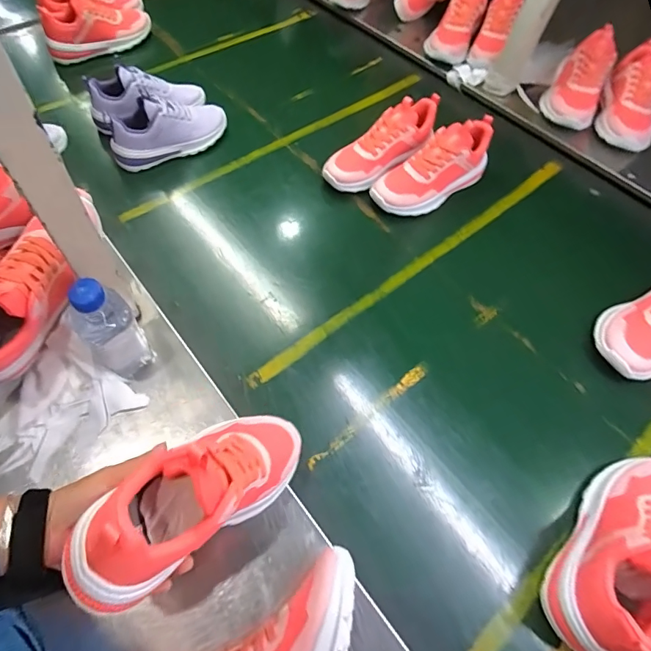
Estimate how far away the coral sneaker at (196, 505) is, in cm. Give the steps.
Opposite edges: (68, 593), (293, 424)
Actual span across the view ~ 24.1 cm
Span in the image = sqrt((293 - 68)**2 + (593 - 424)**2) = 281 px
Focal length ~ 430 px
Depth = focal length * actual span / span in the image = 430 * 24.1 / 281 = 36.9 cm
